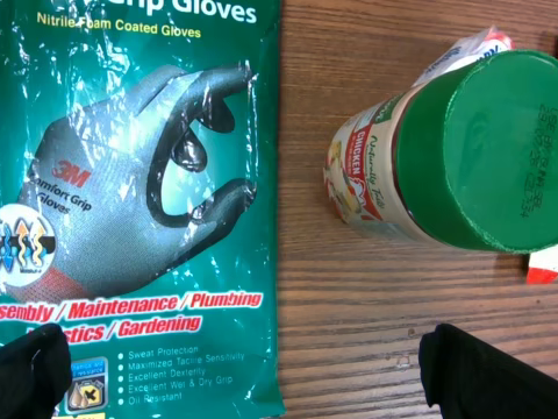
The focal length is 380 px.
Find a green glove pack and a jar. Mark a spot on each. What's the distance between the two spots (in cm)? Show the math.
Green glove pack: at (116, 91), depth ~ 15.5 cm
Jar: at (465, 163), depth ~ 11.6 cm
Gap across the image ~ 12.7 cm
Depth gap = 15.5 - 11.6 = 3.9 cm
Straight-line distance = sqrt(gap across the image**2 + depth gap**2) = sqrt(12.7**2 + 3.9**2) = 13.3 cm
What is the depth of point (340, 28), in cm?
19.6
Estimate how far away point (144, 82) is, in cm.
15.7
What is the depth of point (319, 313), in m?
0.194
